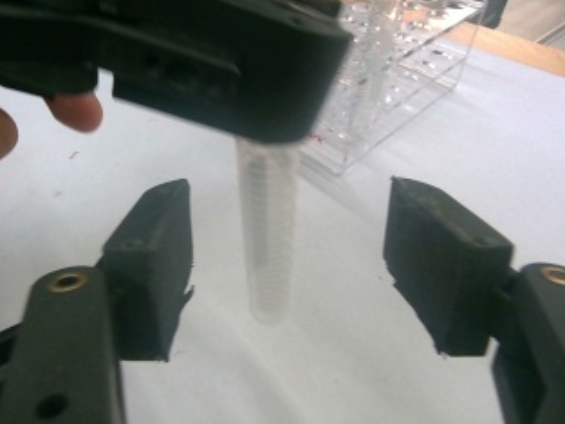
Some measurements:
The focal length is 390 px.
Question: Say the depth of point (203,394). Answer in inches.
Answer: Maybe 7.0 in.

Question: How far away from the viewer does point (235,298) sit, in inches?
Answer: The depth is 8.3 in.

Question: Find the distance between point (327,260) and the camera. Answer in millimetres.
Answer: About 226 mm.

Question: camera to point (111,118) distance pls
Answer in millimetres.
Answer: Close to 319 mm.

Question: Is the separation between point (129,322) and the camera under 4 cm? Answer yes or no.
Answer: no

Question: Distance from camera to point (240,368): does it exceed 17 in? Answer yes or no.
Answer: no

